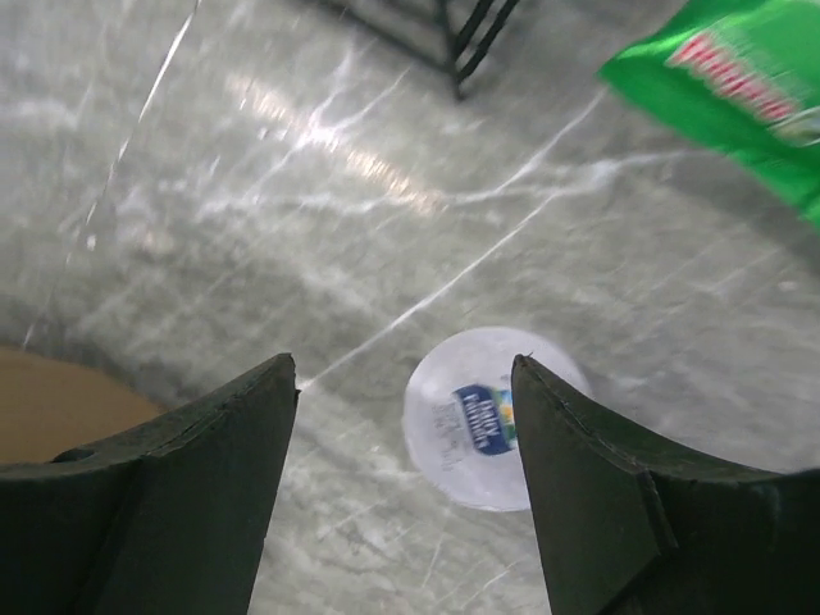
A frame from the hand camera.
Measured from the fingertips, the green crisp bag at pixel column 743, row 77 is 14 cm away.
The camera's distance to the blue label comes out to 20 cm.
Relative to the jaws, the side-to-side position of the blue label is 3 cm to the right.
